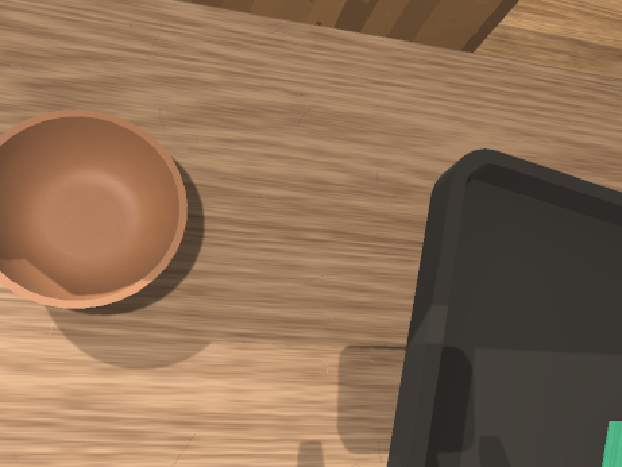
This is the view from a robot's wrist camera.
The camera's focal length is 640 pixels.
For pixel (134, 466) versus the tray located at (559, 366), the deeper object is the tray located at (559, 366).
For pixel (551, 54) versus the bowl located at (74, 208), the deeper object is pixel (551, 54).
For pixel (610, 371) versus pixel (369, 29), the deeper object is pixel (369, 29).
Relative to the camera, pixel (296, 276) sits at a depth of 0.291 metres.
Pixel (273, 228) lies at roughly 0.295 metres from the camera.
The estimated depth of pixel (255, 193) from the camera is 0.298 metres.
